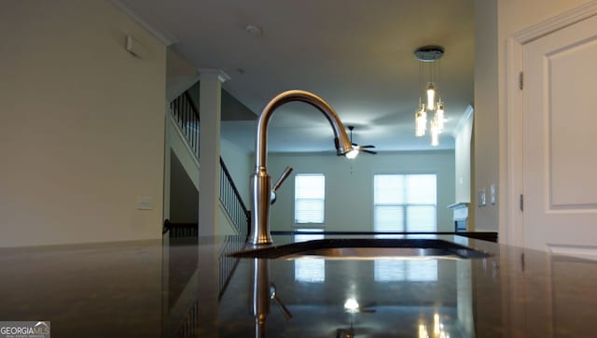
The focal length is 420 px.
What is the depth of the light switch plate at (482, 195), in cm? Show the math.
Endpoints: (483, 187), (482, 206)
Physical size ~ 13.1 cm
Apparent size = sqrt((483 - 482)**2 + (206 - 187)**2) = 19 px
Depth = focal length * physical size / apparent size = 420 * 13.1 / 19 = 289.6 cm
